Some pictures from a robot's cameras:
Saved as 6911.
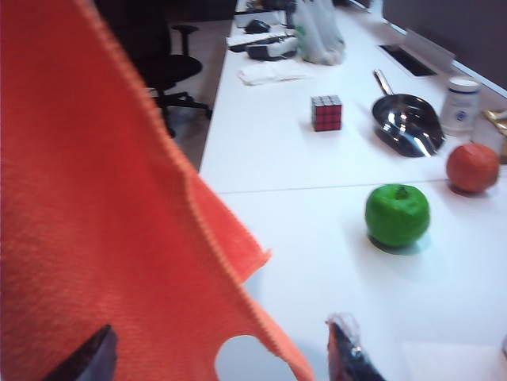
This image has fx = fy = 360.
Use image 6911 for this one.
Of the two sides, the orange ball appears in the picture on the right.
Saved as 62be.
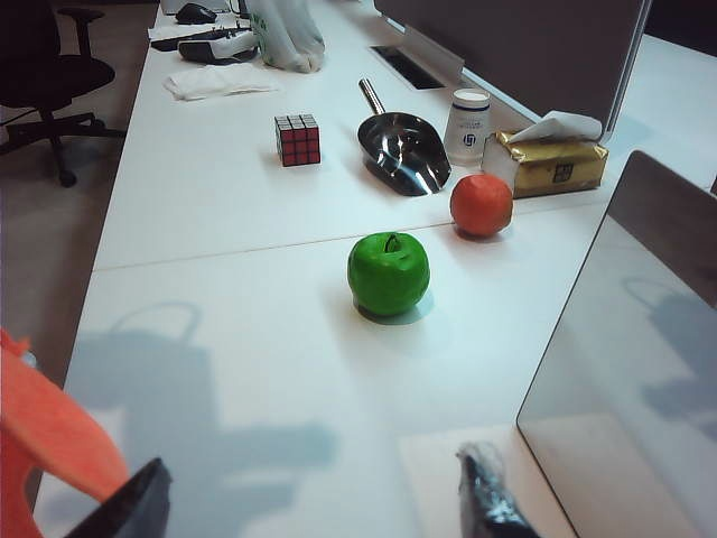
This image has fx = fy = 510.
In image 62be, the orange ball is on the right.
